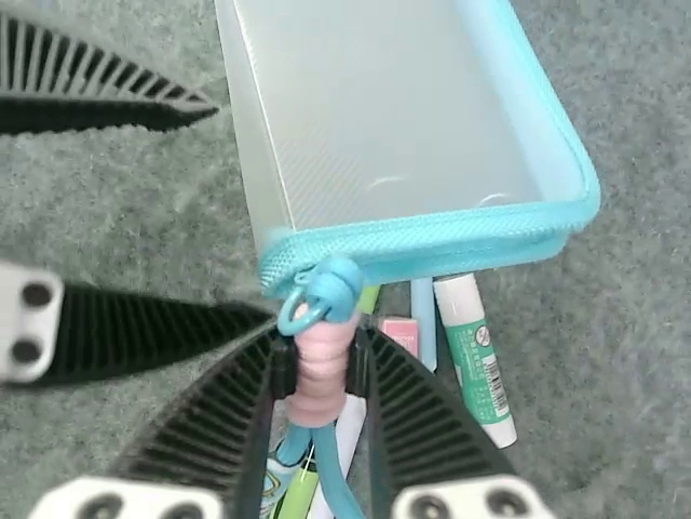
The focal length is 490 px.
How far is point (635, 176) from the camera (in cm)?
25.8
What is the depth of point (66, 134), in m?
0.222
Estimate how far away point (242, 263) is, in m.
0.229
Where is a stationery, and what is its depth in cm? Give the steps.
Location: (475, 346)
Opposite edges: (456, 368), (495, 357)
Apparent span = sqrt((495 - 456)^2 + (368 - 357)^2) = 41 px
Real span: about 1.9 cm
Depth = focal length * real span / apparent span = 490 * 1.9 / 41 = 22.7 cm
